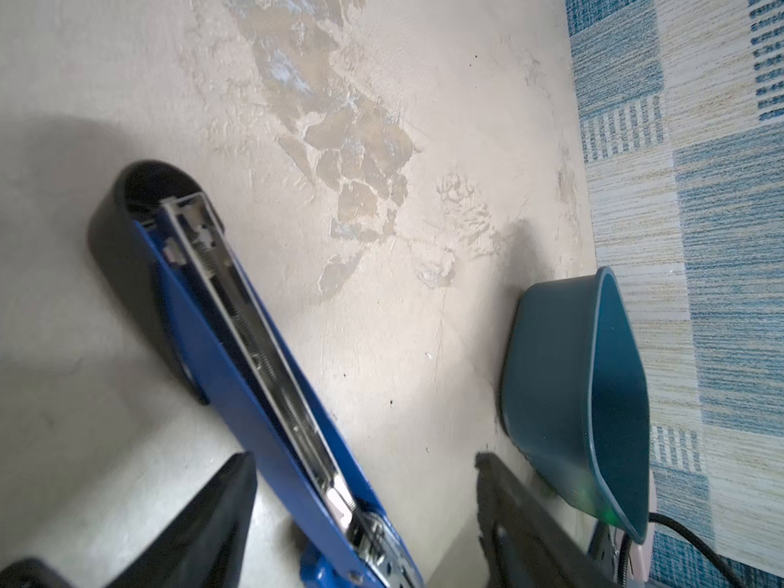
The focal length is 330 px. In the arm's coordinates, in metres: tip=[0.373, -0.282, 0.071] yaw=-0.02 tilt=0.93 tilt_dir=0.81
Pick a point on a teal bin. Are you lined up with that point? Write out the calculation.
Teal bin: at (573, 395)
Spot straight below the gripper: (322, 458)
Gap right in the picture ~ 0.188 m
Gap up in the picture ~ 0.002 m
Picture right, in the arm's axes = (cos(yaw), sin(yaw)) = (cos(-0.02), sin(-0.02)) = (1.000, -0.020)
Picture up, in the arm's axes = (-sin(yaw), cos(yaw)) = (0.020, 1.000)
Move = gap right * picture right + gap up * picture up = 0.188 * (1.000, -0.020) + 0.002 * (0.020, 1.000) = (0.188, -0.002) m
New position = tip + move = (0.373, -0.282) + (0.188, -0.002) = (0.561, -0.284) m
Length of the move = sqrt(0.188**2 + (-0.002)**2) = 0.188 m
Lined up (within 0.02 m)? 0.188 >= 0.02, so no
